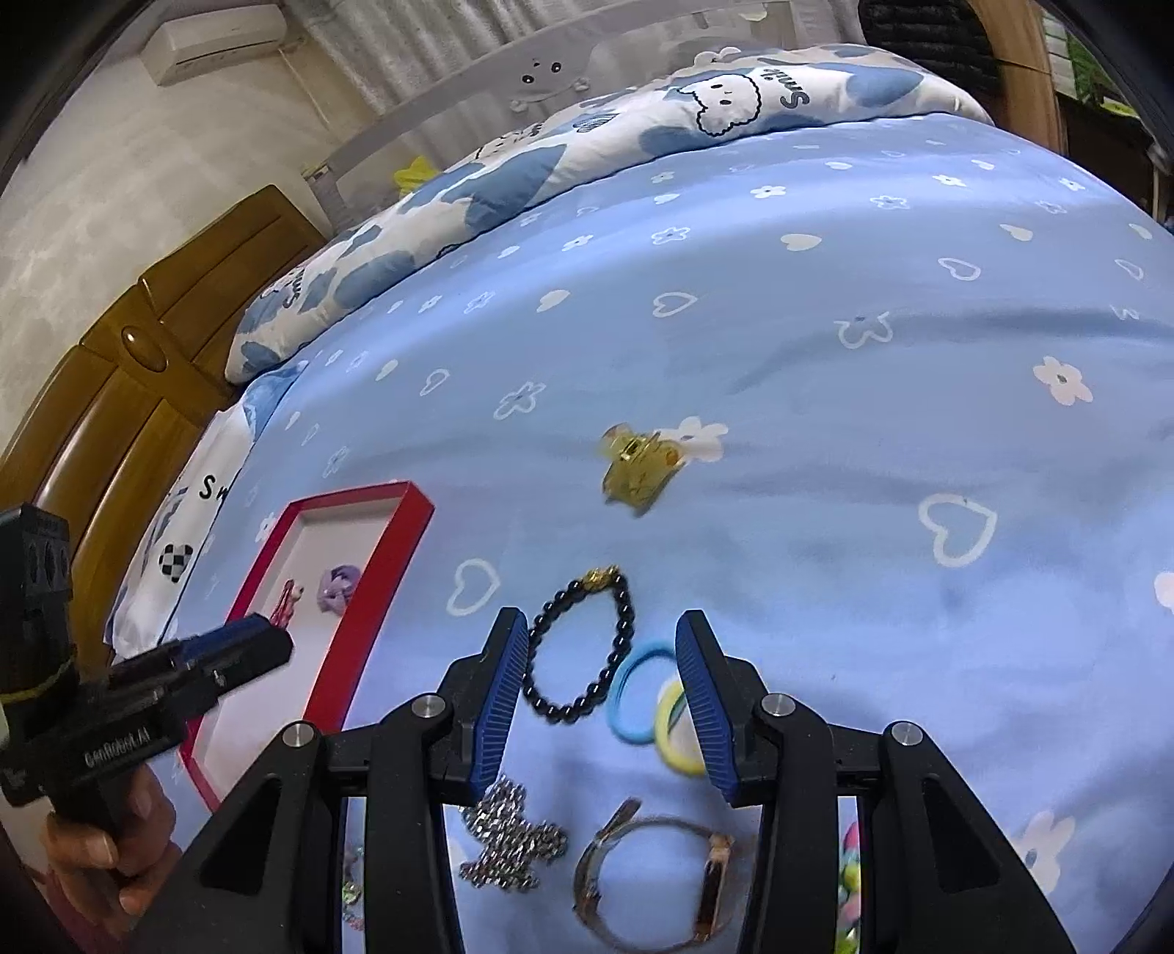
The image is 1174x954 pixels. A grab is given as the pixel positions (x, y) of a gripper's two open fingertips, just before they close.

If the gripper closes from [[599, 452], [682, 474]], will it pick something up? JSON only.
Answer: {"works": true}

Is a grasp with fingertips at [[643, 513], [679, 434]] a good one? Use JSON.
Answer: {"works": false, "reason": "slips"}

